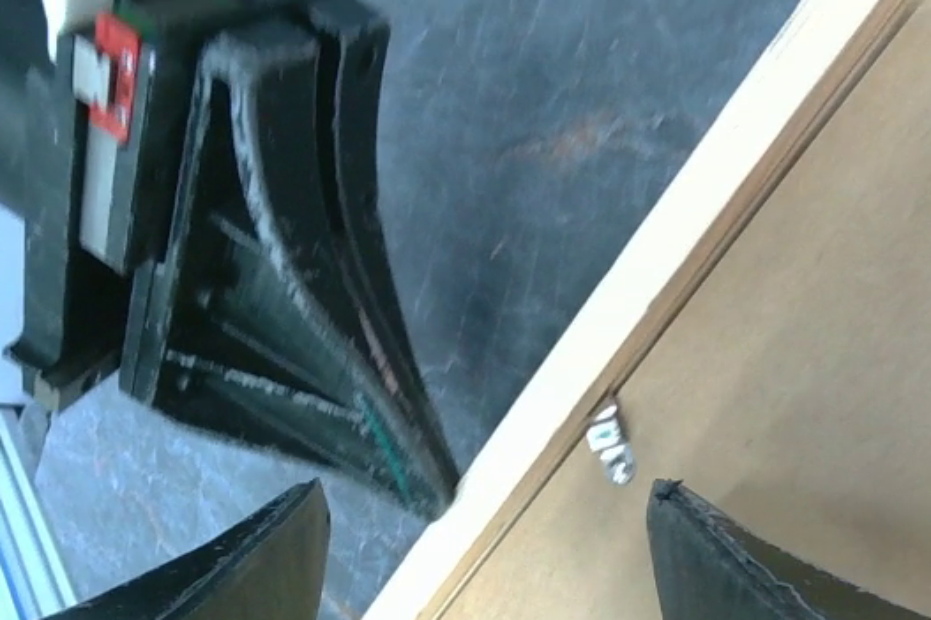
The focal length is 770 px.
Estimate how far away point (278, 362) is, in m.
0.18
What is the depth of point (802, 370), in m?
0.15
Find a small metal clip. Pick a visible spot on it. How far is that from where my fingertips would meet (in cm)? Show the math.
Where the fingertips would meet: pixel (486, 498), depth ≈ 15.0 cm
Small metal clip: pixel (610, 446), depth ≈ 18.0 cm
Forward = object depth - fingertip depth = 18.0 - 15.0 = 3.0 cm
Right of the fingertips ≈ 2.9 cm
Down from the fingertips ≈ -0.9 cm
Distance = √(forward² + right² + down²) = √(3.0² + 2.9² + (-0.9)²) = 4.3 cm
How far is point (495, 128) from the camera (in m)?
0.23
